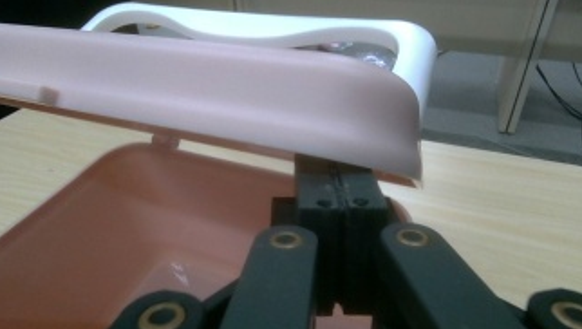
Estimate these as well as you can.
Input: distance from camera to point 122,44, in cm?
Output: Approx. 10.6 centimeters.
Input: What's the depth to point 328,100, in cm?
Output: Approx. 8.9 centimeters.
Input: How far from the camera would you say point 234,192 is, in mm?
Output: Approx. 280 millimeters.
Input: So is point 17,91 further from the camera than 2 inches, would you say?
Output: Yes.
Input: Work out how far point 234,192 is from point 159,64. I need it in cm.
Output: Approx. 18.5 centimeters.
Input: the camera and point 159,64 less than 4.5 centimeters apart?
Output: No.
